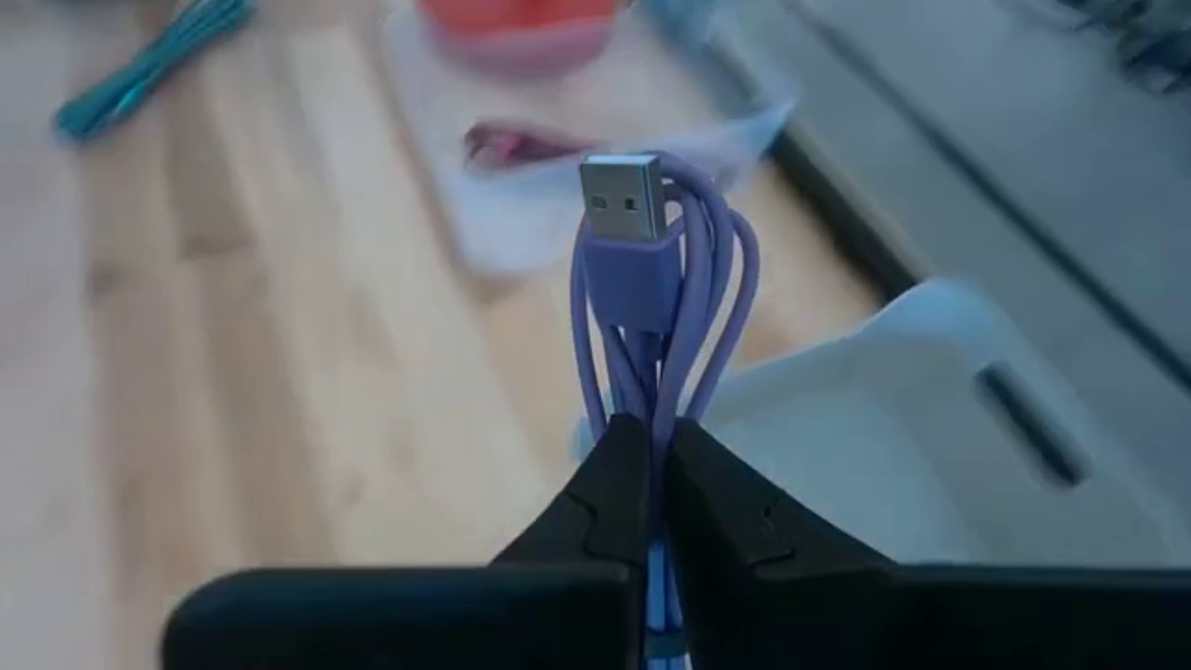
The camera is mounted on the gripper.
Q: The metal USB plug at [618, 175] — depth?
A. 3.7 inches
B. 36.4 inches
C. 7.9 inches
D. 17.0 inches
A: A.
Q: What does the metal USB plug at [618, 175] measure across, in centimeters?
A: 1.3 centimeters
